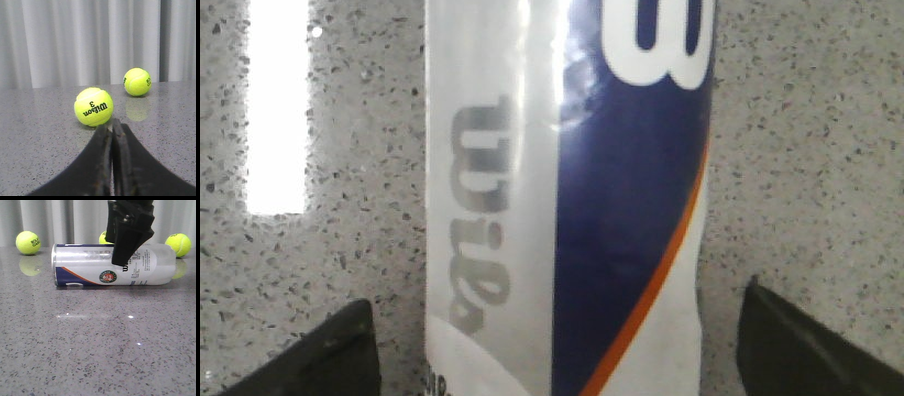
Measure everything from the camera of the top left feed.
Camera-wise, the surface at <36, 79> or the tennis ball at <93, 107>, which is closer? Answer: tennis ball at <93, 107>
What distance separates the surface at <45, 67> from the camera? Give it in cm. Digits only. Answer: 67.9
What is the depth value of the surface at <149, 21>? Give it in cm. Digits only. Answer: 62.7
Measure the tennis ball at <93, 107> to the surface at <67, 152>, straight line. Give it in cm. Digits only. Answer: 8.3
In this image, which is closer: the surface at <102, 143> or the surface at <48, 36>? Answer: surface at <102, 143>
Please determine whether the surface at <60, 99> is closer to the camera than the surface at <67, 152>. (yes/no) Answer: no
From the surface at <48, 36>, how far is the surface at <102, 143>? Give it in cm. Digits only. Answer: 61.1
